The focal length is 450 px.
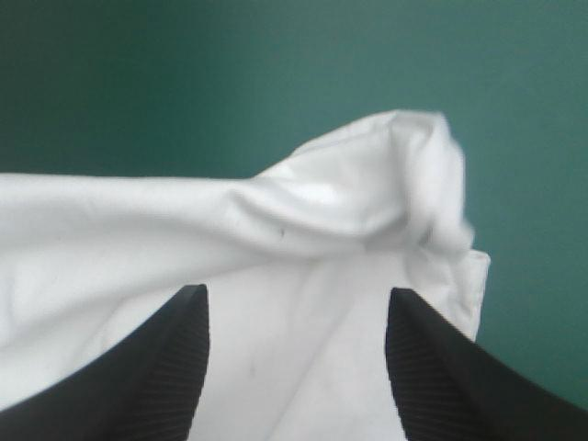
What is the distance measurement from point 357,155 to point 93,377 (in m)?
0.149

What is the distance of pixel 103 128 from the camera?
0.218m

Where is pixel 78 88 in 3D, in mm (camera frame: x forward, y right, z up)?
(219, -103, 53)

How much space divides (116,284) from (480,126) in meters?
0.181

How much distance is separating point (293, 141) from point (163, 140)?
6.1 centimetres

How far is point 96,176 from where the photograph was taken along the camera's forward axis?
218mm

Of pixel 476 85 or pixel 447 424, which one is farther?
pixel 476 85

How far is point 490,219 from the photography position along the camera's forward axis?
0.198m

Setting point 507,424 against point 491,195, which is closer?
point 507,424

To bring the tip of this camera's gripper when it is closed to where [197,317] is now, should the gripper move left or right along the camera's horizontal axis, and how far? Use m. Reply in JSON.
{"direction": "left", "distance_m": 0.024}

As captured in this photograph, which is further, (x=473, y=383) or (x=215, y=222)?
(x=215, y=222)

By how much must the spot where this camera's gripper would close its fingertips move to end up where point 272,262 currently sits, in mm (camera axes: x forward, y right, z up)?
(86, -11, 3)

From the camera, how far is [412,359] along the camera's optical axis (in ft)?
0.328

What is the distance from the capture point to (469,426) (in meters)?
0.070

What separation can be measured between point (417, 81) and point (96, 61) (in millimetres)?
150

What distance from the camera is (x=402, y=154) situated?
7.80 inches

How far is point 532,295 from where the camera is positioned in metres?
0.197

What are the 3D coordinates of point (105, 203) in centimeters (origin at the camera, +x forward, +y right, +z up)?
(21.6, -8.9, -0.2)

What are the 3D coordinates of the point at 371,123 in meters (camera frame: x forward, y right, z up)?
(0.203, 0.035, 0.034)

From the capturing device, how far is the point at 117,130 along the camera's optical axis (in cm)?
21.7

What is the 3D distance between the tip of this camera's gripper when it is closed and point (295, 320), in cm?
8.8

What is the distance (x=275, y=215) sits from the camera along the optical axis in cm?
20.7

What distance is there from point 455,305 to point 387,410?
0.056 meters

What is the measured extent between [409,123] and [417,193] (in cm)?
3.2

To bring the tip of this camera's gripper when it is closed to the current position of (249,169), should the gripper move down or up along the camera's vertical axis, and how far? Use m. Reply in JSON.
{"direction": "up", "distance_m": 0.046}
